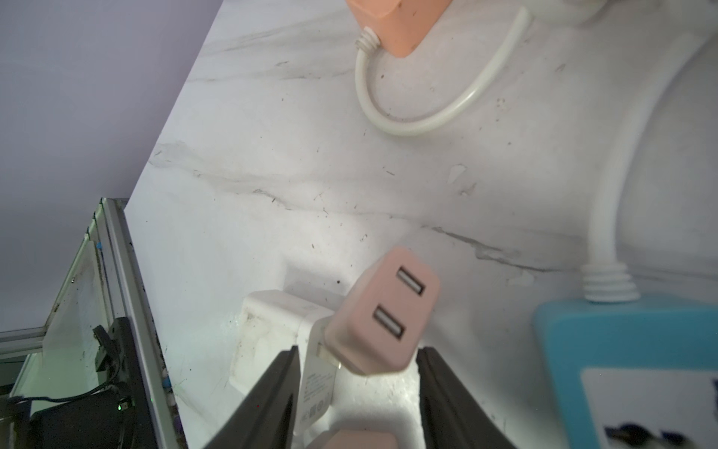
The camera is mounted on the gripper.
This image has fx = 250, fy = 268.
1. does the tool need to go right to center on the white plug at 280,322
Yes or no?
No
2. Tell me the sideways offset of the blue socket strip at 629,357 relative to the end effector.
7.7 cm right
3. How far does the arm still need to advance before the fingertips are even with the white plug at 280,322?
About 3.6 cm
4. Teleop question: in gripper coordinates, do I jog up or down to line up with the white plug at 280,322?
Down
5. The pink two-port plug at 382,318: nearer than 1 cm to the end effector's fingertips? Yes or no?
No
